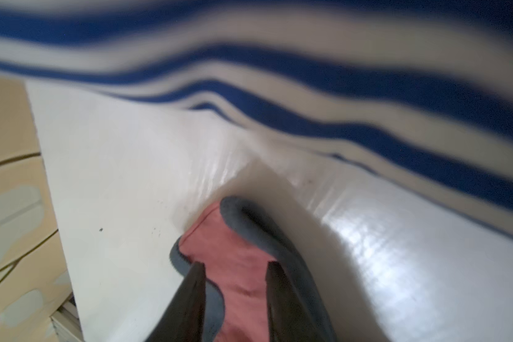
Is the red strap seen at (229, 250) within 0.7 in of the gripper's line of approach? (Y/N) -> Y.
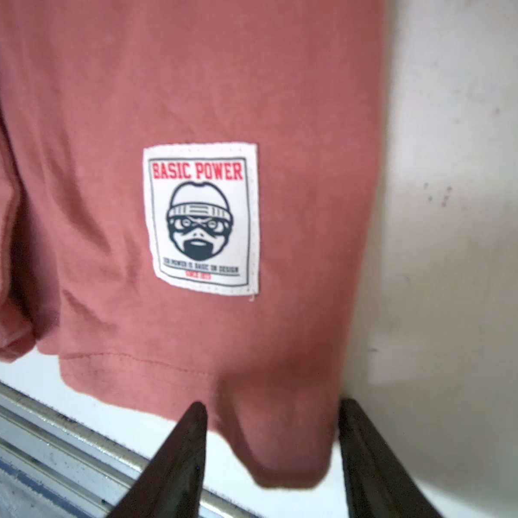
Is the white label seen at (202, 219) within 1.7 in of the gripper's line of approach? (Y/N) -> N.
